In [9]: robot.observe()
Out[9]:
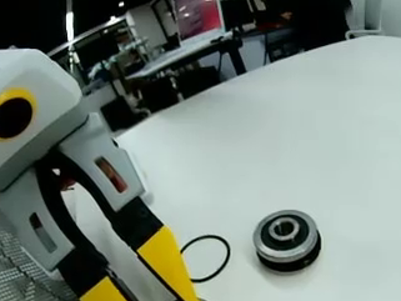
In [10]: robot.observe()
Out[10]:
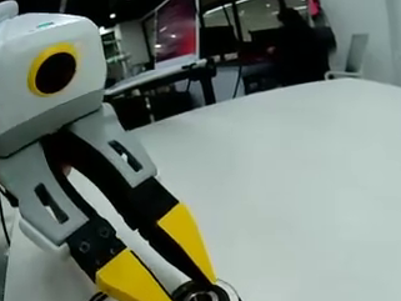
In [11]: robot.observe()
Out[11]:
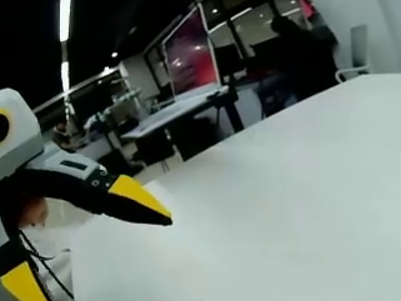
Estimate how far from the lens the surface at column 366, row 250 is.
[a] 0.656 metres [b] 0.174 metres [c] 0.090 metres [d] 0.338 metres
[b]
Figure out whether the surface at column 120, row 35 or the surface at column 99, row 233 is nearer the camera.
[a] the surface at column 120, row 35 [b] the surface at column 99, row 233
[b]
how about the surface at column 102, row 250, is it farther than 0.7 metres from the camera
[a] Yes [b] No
[b]
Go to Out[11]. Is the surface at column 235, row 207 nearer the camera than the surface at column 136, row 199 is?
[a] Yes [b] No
[b]
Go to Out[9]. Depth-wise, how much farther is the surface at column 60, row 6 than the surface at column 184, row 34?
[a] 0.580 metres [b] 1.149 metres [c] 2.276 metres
[c]
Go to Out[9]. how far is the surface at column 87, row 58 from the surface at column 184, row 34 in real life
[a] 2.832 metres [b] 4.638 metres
[a]
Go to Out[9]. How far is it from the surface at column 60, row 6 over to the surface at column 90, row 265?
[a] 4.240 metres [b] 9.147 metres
[a]
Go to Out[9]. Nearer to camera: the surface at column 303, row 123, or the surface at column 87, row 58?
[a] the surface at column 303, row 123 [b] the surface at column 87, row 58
[a]
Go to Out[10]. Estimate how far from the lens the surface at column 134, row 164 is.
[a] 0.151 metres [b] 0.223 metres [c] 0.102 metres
[a]
